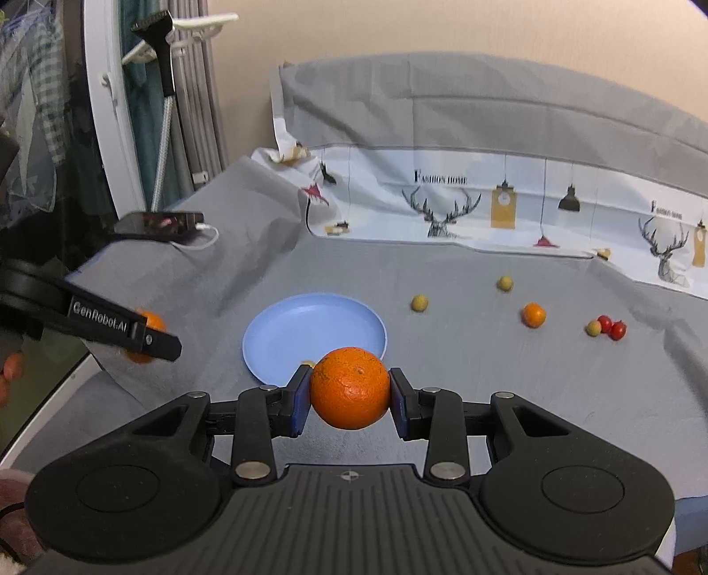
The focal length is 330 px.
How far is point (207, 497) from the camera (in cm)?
4.6
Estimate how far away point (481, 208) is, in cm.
71.8
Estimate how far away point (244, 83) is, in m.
0.920
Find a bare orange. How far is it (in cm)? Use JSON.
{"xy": [350, 388], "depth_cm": 11.2}
